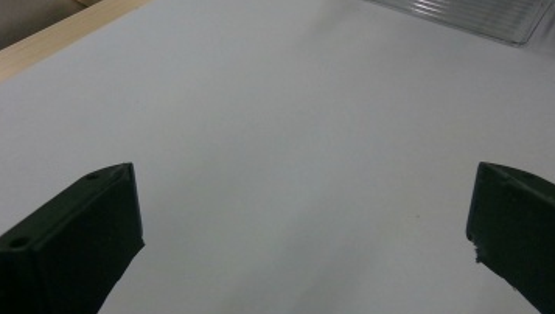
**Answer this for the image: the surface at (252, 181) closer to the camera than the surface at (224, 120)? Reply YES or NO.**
YES.

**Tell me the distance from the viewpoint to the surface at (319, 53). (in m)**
0.31 meters.

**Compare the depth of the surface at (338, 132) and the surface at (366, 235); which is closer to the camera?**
The surface at (366, 235).

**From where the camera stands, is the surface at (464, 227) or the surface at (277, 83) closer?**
The surface at (464, 227).

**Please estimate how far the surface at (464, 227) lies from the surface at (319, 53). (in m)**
0.19 meters.

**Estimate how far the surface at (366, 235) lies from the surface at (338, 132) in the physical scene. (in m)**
0.08 meters.

